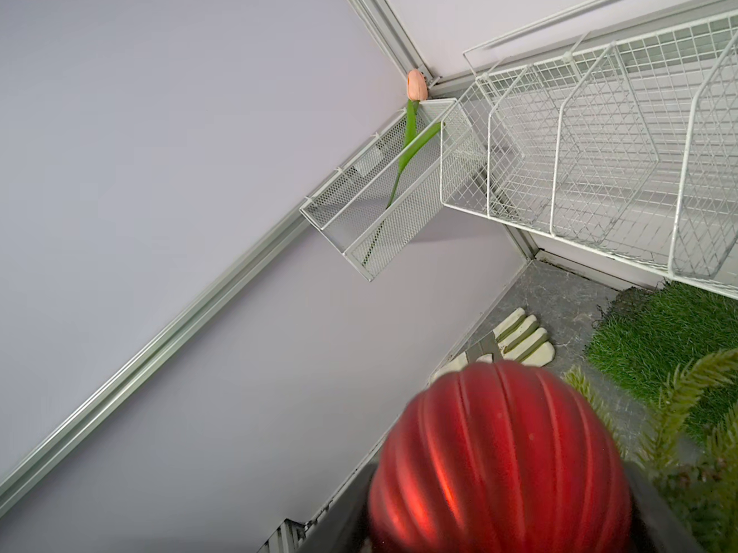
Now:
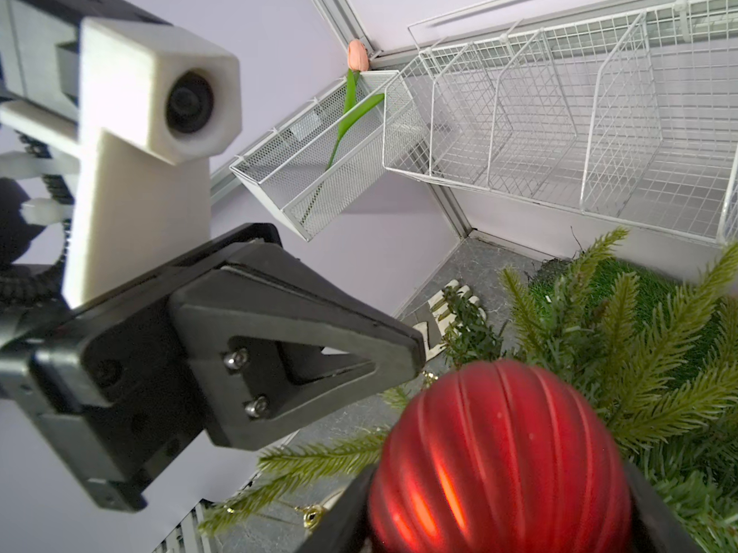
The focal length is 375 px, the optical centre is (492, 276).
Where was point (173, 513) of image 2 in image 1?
[261, 532]
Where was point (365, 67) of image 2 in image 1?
[425, 96]
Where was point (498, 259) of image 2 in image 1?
[567, 285]
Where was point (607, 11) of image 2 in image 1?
[699, 13]
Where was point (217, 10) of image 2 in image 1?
[284, 60]
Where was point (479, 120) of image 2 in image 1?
[543, 143]
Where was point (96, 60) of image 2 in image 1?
moved
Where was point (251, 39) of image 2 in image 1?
[316, 83]
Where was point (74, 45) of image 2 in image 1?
out of view
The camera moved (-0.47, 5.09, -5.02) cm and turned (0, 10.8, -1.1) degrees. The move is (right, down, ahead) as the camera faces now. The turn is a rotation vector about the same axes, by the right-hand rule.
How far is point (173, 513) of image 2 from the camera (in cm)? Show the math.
In image 1: (261, 532)
Lens distortion: small, but non-square pixels can throw off triangulation
Depth: about 66.3 cm
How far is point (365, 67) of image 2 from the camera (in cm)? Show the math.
In image 1: (425, 96)
Lens distortion: small, but non-square pixels can throw off triangulation
Depth: about 64.0 cm
